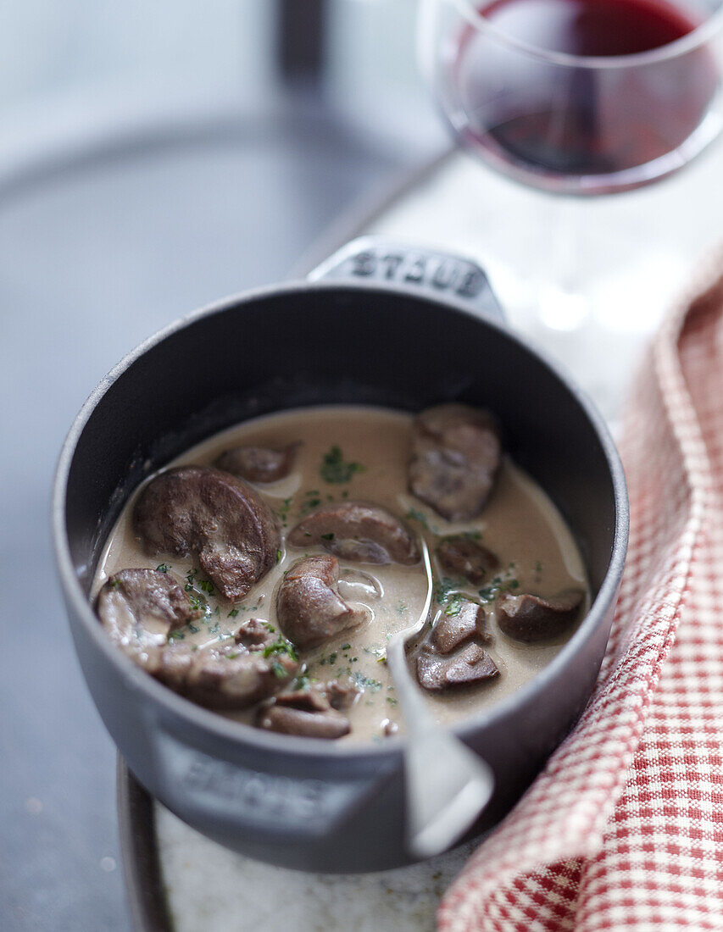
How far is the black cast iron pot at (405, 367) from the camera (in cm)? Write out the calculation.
Edges: (337, 286), (337, 871)
True size ≈ 14.5 cm
Size in the image = 871 - 286 = 585 px
Focal length ≈ 2080 px
Depth = focal length × true size / size in the image = 2080 × 14.5 / 585 = 51.6 cm
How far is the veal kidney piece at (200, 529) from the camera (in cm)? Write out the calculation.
Edges: (148, 483), (273, 566)
True size ≈ 3.7 cm
Size in the image = √((273 - 148)² + (566 - 483)²) = 150 px
Depth = focal length × true size / size in the image = 2080 × 3.7 / 150 = 51.3 cm
